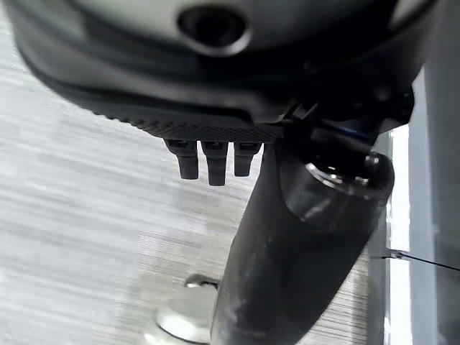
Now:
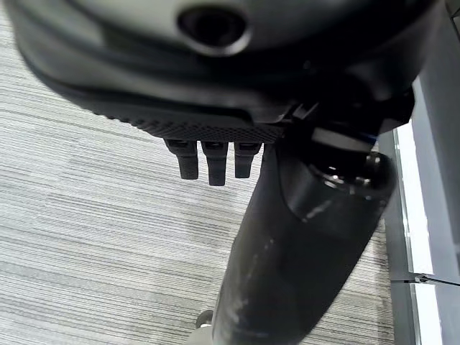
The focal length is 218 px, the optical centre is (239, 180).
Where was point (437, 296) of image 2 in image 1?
[410, 271]
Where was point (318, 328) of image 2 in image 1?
hidden
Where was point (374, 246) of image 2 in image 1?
hidden
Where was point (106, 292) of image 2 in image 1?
[99, 253]
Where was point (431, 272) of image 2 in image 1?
[407, 249]
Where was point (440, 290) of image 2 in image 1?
[414, 266]
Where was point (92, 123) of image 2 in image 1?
hidden
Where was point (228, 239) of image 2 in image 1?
[218, 211]
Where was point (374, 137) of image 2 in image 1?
on the gripper
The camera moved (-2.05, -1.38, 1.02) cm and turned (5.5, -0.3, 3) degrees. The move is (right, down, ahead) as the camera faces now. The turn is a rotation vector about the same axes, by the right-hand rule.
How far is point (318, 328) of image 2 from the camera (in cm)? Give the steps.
Same point in image 1: hidden, so can't triangulate
Estimated depth ≈ 54.0 cm
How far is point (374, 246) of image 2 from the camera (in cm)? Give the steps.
Same point in image 1: hidden, so can't triangulate
Estimated depth ≈ 62.8 cm
